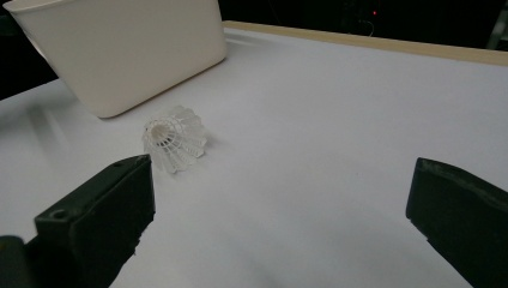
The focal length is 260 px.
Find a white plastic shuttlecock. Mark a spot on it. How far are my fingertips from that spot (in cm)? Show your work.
Where the fingertips would meet: at (274, 164), depth ≈ 11.2 cm
White plastic shuttlecock: at (170, 147), depth ≈ 28.0 cm
Forward = object depth − fingertip depth = 28.0 − 11.2 = 16.8 cm
Right of the fingertips ≈ -9.8 cm
Down from the fingertips ≈ -0.6 cm
Distance = √(forward² + right² + down²) = √(16.8² + (-9.8)² + (-0.6)²) = 19.5 cm
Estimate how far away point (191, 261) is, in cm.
18.7
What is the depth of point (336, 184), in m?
0.213
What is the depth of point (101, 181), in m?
0.072
